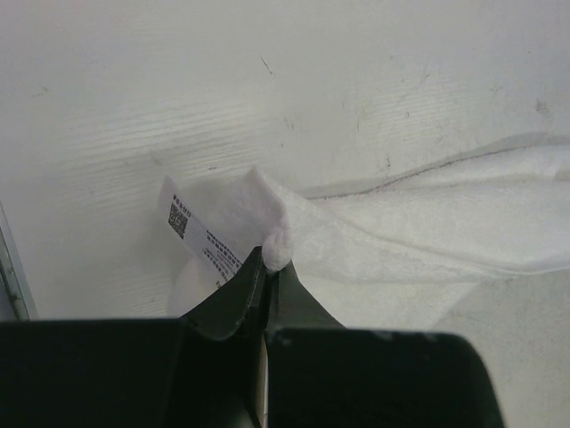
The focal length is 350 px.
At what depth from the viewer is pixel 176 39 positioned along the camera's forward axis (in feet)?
0.79

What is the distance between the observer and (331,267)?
0.29 meters

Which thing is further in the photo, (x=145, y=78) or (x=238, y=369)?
(x=145, y=78)

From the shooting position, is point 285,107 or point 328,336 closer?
point 328,336

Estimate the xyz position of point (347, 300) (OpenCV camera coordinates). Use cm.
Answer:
(5.7, 7.4, 31.1)

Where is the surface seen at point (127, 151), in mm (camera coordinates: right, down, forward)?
(-107, -46, 240)

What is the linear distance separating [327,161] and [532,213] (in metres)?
0.23

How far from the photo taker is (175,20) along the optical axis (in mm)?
240

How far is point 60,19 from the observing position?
0.717 feet

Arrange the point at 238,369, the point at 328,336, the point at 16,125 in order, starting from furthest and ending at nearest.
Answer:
1. the point at 16,125
2. the point at 238,369
3. the point at 328,336

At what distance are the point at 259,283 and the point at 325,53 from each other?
233 millimetres

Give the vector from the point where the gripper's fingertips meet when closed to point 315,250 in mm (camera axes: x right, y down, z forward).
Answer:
(31, 9, 134)

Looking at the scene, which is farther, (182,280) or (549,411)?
(549,411)

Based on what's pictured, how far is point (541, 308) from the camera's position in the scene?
0.40 m

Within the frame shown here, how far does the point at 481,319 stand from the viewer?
0.37 metres

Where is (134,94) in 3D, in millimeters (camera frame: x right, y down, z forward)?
(-102, -84, 237)

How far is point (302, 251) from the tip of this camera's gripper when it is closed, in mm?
132

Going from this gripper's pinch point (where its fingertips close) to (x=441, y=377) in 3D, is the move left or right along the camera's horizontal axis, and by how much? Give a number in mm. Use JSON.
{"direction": "right", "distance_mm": 19}

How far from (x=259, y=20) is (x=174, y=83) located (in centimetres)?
8.0

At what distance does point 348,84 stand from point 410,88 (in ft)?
0.20

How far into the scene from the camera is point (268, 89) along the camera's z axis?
0.27 m

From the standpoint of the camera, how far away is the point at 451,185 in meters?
0.33

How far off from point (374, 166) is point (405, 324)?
0.506 ft

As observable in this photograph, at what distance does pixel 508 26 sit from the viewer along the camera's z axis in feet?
1.09

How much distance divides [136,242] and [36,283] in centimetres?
6.8

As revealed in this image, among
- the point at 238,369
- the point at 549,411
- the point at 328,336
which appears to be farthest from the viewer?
the point at 549,411

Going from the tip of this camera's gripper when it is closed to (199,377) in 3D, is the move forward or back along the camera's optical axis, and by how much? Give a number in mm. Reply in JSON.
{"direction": "back", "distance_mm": 105}
